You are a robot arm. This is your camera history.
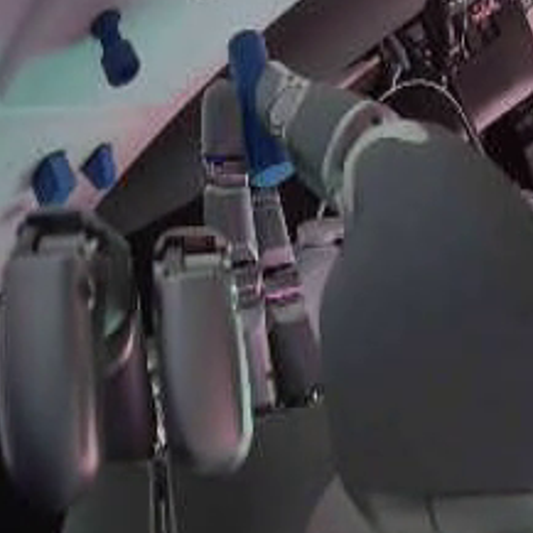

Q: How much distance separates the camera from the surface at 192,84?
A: Around 216 mm.
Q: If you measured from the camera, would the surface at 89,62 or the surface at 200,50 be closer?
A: Should be the surface at 89,62.
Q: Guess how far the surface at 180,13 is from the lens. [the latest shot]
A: That's 132 mm.
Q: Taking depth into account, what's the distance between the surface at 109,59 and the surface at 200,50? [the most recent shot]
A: approx 87 mm
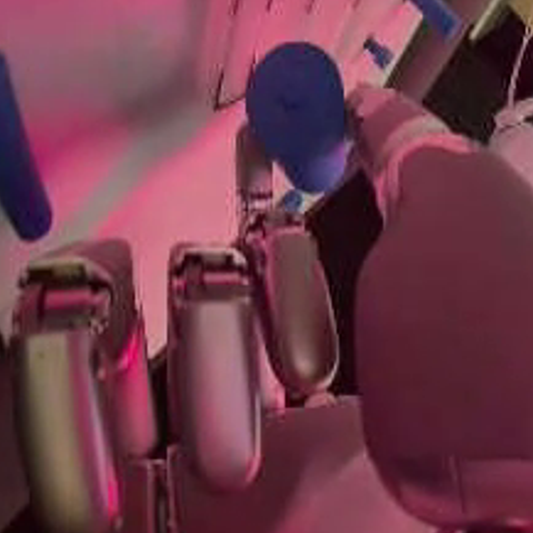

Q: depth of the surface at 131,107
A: Somewhere near 115 mm.
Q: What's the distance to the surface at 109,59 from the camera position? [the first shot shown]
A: Looks like 103 mm.
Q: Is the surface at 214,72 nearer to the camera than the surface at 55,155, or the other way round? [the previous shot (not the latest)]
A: The surface at 55,155 is closest.
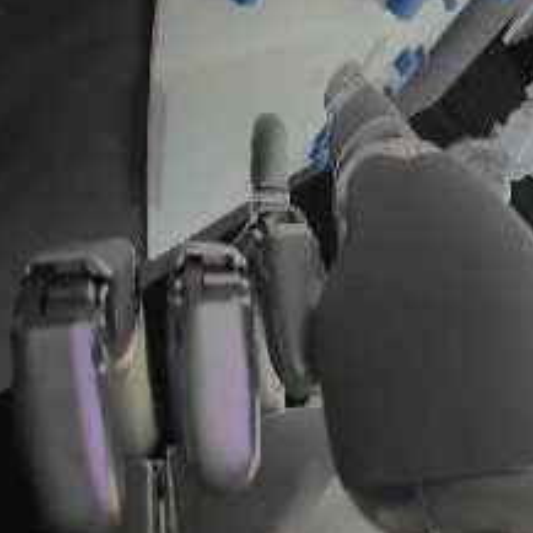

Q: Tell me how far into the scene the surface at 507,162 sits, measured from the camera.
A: That's 321 mm.
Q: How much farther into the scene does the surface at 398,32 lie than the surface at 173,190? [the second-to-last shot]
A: By about 73 mm.
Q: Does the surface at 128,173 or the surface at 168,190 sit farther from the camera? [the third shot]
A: I think the surface at 168,190.
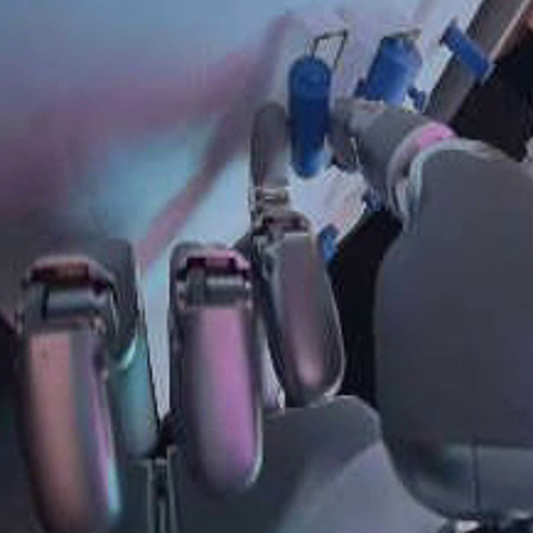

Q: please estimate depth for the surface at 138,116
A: The surface at 138,116 sits about 90 mm away.
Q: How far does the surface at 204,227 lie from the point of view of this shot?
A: Estimated at 158 mm.
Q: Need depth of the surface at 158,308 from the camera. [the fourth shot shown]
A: Looks like 175 mm.
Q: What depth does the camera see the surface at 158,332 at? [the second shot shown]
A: Depth: 304 mm.
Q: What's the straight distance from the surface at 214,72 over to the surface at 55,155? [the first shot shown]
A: Looks like 120 mm.
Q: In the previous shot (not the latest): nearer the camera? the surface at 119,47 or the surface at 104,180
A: That would be the surface at 119,47.
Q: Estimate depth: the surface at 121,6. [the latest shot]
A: Roughly 64 mm from the viewpoint.
